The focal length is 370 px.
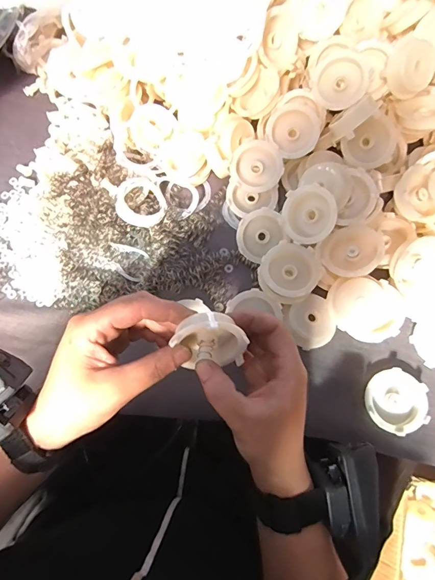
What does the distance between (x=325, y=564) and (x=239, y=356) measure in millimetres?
152

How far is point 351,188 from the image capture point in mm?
362

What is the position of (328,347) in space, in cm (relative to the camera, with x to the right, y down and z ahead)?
(10.9, 5.7, 36.5)

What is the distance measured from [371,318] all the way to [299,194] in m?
0.136

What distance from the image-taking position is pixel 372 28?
409 millimetres

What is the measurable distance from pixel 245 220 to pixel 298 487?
9.32 inches

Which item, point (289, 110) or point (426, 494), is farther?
point (426, 494)

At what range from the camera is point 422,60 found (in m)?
0.359

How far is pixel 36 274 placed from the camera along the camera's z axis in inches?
15.53

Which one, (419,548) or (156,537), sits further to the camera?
(419,548)

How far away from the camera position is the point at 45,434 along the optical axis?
0.779ft

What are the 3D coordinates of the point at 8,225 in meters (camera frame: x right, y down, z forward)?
(-0.235, -0.072, 0.417)

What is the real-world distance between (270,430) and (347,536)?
0.088 meters

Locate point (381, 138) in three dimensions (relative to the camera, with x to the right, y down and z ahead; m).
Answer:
(0.168, -0.155, 0.379)

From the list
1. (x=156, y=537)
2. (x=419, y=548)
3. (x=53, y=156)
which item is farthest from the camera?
(x=419, y=548)

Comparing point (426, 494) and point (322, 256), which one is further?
point (426, 494)

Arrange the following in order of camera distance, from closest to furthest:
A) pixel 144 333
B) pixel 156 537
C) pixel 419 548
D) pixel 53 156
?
pixel 144 333 → pixel 156 537 → pixel 53 156 → pixel 419 548

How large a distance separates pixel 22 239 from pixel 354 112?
0.364 m

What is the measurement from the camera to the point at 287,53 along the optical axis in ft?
1.327

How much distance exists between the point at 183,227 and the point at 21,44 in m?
0.276

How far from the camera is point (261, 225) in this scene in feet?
1.260

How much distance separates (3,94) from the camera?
0.474 metres

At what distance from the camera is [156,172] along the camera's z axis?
1.359ft
